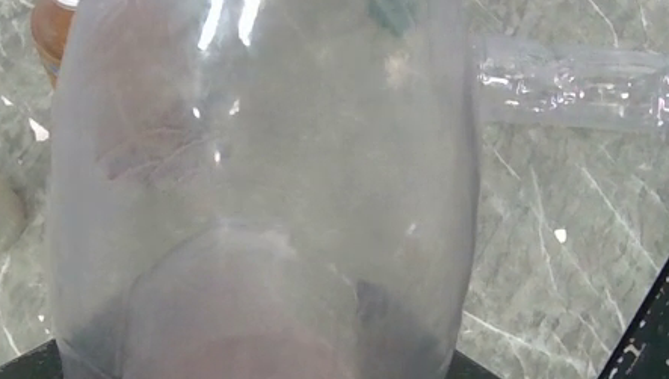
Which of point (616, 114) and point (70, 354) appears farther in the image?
point (616, 114)

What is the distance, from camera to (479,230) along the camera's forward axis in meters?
0.48

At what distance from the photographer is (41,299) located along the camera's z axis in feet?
1.39

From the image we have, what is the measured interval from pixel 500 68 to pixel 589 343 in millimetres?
205

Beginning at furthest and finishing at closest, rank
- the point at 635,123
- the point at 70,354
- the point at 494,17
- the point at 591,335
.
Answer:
the point at 494,17 > the point at 635,123 > the point at 591,335 > the point at 70,354

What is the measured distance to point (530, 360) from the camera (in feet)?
1.48

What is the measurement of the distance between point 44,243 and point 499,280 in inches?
12.58

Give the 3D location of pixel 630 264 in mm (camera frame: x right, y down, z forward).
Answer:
(214, 55, 483)

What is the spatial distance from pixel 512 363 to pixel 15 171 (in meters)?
0.37

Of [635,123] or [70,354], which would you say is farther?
[635,123]

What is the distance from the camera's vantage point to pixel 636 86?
0.49m

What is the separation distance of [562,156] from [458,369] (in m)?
0.44

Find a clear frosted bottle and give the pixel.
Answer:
[258, 154]

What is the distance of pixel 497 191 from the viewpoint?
492 mm

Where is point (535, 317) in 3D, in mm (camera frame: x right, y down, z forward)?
(140, 90, 461)

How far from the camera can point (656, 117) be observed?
486 mm

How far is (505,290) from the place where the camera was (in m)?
0.47

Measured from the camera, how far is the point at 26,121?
46.7cm
